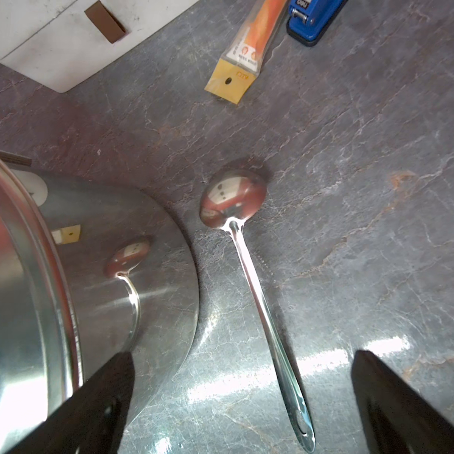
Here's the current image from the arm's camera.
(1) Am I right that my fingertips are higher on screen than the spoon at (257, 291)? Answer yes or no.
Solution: No.
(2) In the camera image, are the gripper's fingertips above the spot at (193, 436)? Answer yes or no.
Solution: Yes.
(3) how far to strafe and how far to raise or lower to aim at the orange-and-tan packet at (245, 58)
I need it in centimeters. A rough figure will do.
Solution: It needs 0 centimeters to the right and 11 centimeters up.
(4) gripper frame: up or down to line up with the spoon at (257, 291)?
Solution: In the gripper frame, pointing straight at the spoon at (257, 291) requires the gripper to move down.
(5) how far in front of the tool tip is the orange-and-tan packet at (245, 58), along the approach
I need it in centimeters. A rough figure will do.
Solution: Around 24 centimeters to go.
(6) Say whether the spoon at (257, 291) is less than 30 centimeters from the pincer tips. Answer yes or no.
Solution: Yes
